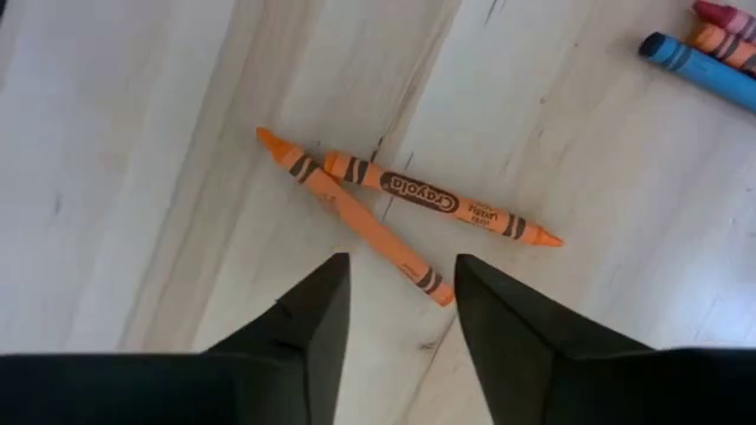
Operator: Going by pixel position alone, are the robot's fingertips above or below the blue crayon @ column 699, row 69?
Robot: Below
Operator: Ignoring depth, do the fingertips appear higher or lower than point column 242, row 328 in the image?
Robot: Higher
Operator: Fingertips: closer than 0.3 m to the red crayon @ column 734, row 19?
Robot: Yes
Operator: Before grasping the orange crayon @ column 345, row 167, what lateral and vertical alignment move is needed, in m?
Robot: left by 0.021, then up by 0.023
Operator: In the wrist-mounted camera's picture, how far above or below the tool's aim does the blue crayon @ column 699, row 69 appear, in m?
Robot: up by 0.055
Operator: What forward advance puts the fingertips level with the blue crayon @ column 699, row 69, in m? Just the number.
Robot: 0.047
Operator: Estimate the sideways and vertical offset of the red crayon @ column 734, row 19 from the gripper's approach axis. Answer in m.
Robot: right by 0.113, then up by 0.071
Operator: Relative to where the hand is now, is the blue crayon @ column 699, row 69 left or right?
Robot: right
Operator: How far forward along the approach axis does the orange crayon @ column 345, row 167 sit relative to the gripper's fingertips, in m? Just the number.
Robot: 0.032
